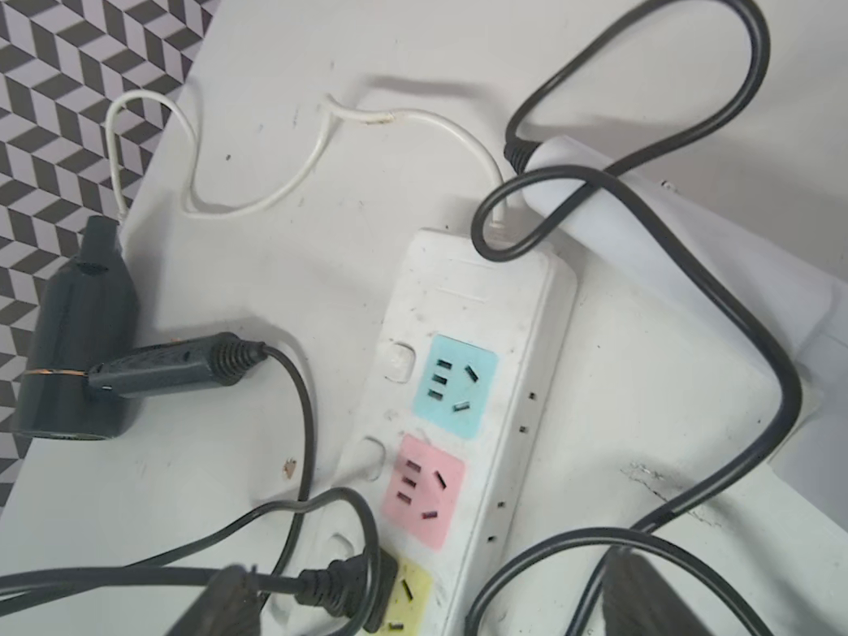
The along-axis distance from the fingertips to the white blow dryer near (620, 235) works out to 0.118 m.
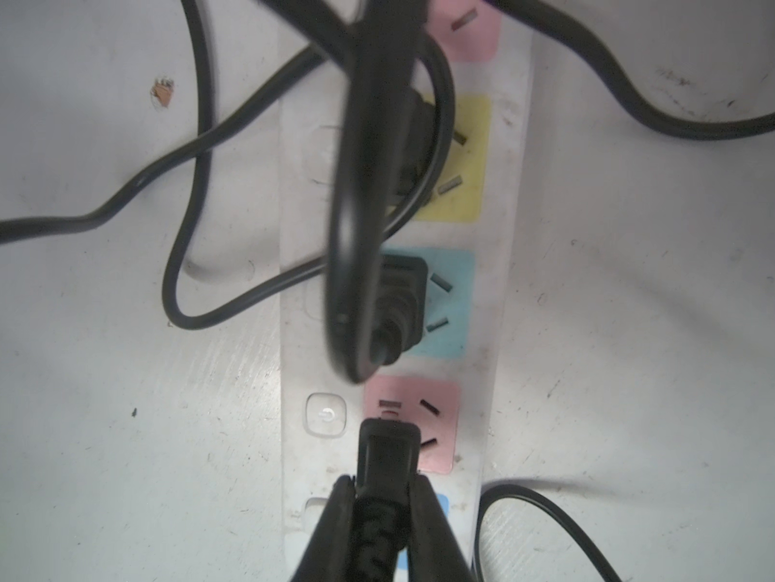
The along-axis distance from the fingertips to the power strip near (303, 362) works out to 0.039 m.
